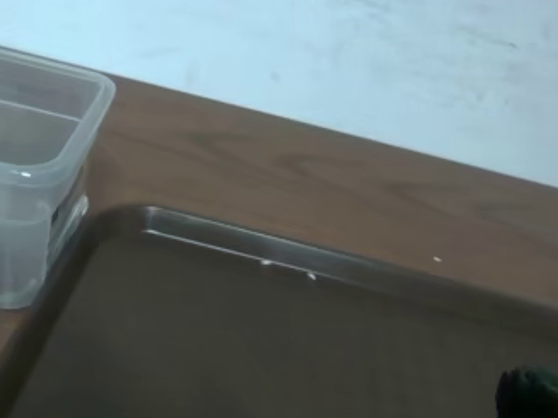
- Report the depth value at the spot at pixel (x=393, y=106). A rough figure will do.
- approx. 61 centimeters
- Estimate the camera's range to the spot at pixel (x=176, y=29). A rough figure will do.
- approx. 57 centimeters
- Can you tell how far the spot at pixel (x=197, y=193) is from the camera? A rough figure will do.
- approx. 45 centimeters
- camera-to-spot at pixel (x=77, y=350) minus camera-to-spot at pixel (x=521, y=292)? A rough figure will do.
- approx. -17 centimeters
